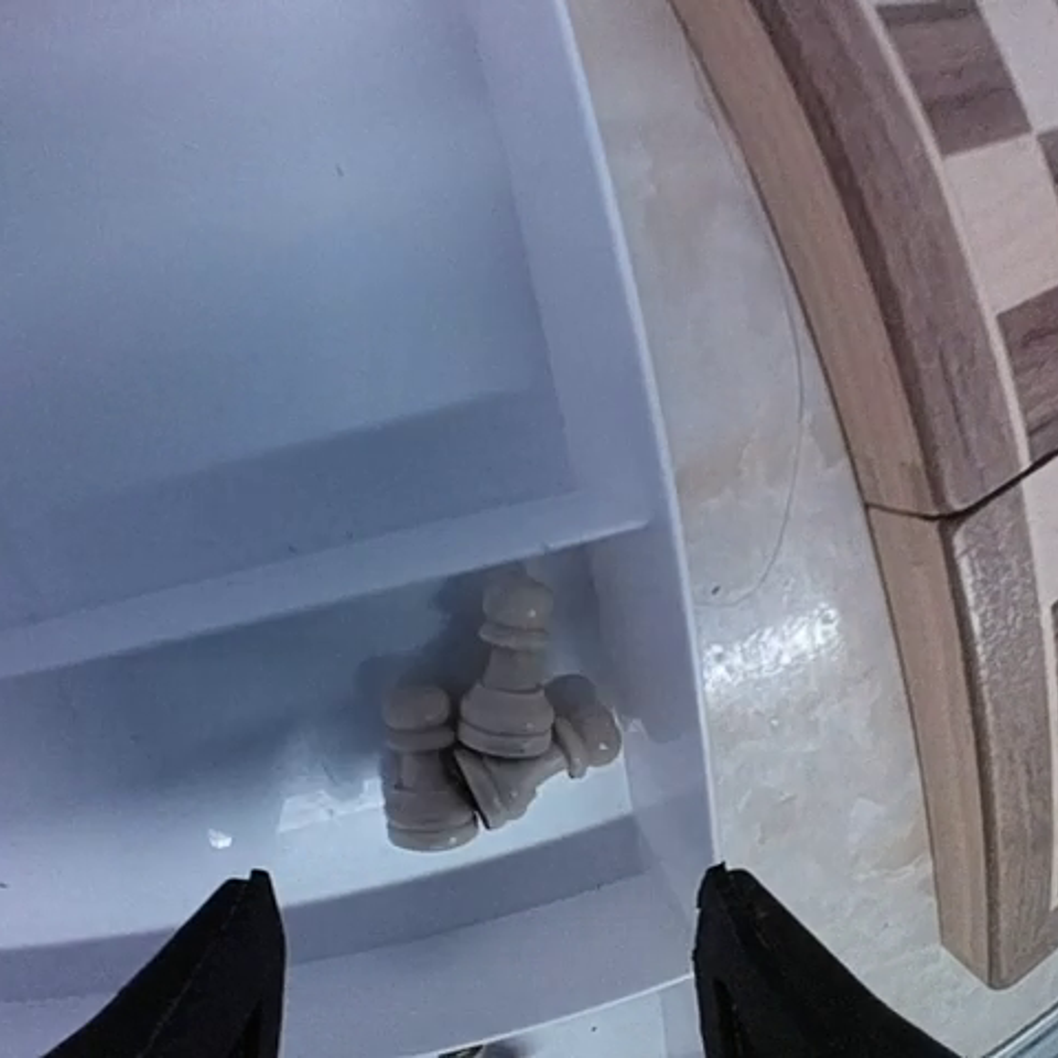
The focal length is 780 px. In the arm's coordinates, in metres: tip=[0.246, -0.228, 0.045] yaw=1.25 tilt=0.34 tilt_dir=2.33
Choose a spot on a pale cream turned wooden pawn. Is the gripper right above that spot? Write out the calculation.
Pale cream turned wooden pawn: pixel (505, 715)
Going straight down, the gripper lands at: (456, 815)
Gap right in the image ≈ 0.008 m
Gap up in the image ≈ 0.016 m
Image right, in the arm's axes = (cos(yaw), sin(yaw)) = (cos(1.25), sin(1.25)) = (0.315, 0.949)
Image up, in the arm's axes = (-sin(yaw), cos(yaw)) = (-0.949, 0.315)
Move = gap right · image right + gap up · image up = 0.008 · (0.315, 0.949) + 0.016 · (-0.949, 0.315) = (-0.013, 0.013) m
Target = tip + move = (0.246, -0.228) + (-0.013, 0.013) = (0.233, -0.215) m
Length of the move = √((-0.013)² + 0.013²) = 0.018 m
Lined up (within 0.02 m)? 0.018 < 0.02, so yes
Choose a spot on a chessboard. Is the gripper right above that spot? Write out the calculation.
Chessboard: pixel (966, 159)
Going straight down, the gripper lands at: (456, 815)
Gap right in the image ≈ 0.092 m
Gap up in the image ≈ 0.111 m
Image right, in the arm's axes = (cos(yaw), sin(yaw)) = (cos(1.25), sin(1.25)) = (0.315, 0.949)
Image up, in the arm's axes = (-sin(yaw), cos(yaw)) = (-0.949, 0.315)
Move = gap right · image right + gap up · image up = 0.092 · (0.315, 0.949) + 0.111 · (-0.949, 0.315) = (-0.076, 0.122) m
Target = tip + move = (0.246, -0.228) + (-0.076, 0.122) = (0.170, -0.106) m
Length of the move = √((-0.076)² + 0.122²) = 0.144 m
Lined up (within 0.02 m)? 0.144 ≥ 0.02, so no
